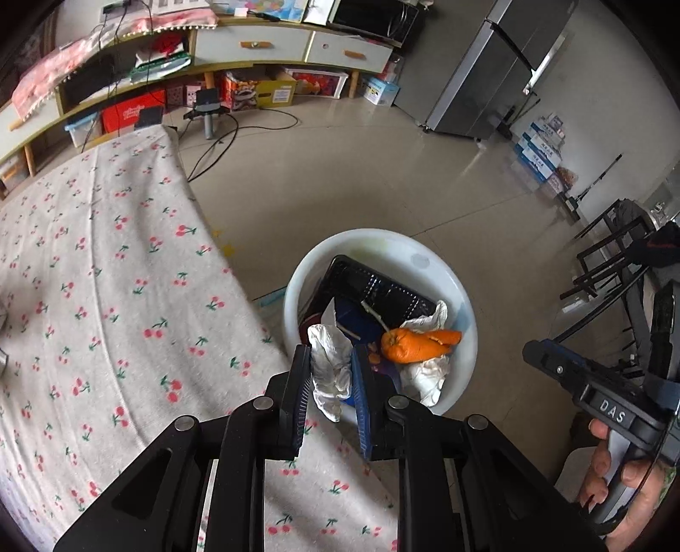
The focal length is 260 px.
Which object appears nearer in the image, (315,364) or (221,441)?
(221,441)

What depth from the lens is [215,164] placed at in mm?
636

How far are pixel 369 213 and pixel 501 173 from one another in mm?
1404

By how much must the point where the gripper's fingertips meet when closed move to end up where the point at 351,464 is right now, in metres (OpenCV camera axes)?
(0.013, 0.082, 0.011)

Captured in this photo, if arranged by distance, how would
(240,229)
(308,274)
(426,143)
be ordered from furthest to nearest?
(426,143), (240,229), (308,274)

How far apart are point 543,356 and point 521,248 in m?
1.150

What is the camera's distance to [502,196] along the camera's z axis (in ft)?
3.864

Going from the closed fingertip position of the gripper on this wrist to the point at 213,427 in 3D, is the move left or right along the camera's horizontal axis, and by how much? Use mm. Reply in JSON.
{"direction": "left", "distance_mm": 37}

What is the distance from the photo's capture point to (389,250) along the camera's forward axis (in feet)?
0.867

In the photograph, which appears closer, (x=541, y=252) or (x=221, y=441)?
(x=221, y=441)

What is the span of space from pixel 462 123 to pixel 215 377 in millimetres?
1731

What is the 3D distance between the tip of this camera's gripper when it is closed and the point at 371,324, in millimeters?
118

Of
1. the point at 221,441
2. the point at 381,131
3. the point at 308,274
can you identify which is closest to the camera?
the point at 221,441

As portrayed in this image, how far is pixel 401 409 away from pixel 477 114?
5.929 feet

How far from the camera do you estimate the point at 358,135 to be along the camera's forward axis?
3.106 feet

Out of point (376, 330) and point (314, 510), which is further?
point (376, 330)

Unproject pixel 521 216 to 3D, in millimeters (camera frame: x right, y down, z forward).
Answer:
(1083, -404, 1167)

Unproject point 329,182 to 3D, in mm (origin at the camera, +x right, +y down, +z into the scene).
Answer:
(-8, -310, 731)

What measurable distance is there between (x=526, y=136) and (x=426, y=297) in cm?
288.5

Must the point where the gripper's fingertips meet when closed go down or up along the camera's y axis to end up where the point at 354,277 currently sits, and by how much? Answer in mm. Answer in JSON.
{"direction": "up", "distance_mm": 43}

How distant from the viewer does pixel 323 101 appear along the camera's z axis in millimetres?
1047

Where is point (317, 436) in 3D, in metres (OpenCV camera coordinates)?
(-0.009, 0.095, 0.146)

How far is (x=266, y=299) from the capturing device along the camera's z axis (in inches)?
19.86

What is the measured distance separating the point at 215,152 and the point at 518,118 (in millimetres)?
2934

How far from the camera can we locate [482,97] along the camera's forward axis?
103.7 cm

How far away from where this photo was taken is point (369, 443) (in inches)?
2.47

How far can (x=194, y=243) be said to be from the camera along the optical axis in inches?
7.25
